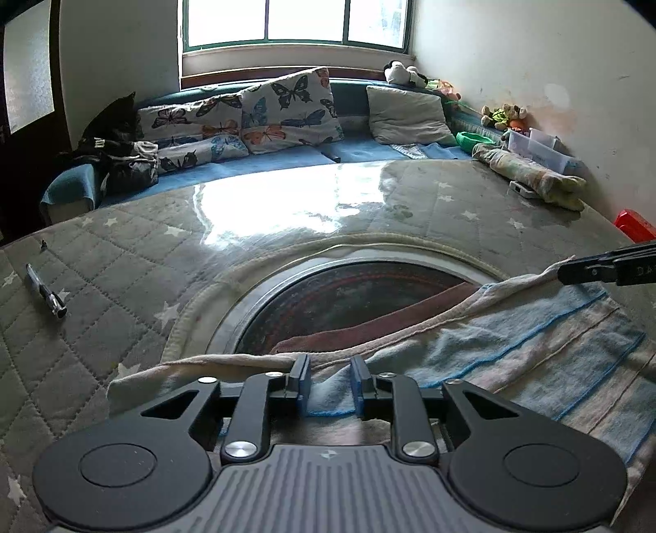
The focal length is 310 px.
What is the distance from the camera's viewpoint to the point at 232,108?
1347mm

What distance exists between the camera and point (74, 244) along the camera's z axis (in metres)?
0.27

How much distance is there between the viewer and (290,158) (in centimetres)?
137.8

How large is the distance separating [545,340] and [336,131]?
1714 millimetres

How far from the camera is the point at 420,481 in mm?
54

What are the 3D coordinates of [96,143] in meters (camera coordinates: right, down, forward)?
(-1.025, -0.637, 0.919)

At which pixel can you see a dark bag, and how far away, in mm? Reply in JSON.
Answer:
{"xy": [119, 165], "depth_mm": 969}

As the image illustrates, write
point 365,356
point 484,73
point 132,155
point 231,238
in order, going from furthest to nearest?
point 484,73 > point 132,155 > point 231,238 > point 365,356

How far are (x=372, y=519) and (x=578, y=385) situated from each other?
0.22m

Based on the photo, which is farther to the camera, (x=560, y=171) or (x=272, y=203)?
(x=560, y=171)

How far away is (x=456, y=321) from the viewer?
0.717 ft

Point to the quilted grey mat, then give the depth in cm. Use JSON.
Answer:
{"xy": [123, 267], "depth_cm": 24.3}

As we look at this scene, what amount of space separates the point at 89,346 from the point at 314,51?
254.5cm

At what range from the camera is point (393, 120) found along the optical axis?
169.8cm

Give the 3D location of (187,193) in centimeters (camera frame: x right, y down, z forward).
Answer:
(-19.1, -12.7, 35.6)

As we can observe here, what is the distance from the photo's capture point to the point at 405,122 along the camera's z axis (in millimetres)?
1704

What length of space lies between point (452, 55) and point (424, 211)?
2.40m

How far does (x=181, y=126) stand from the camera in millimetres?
1272

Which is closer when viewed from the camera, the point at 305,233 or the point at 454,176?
the point at 305,233

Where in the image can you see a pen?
(45, 291)
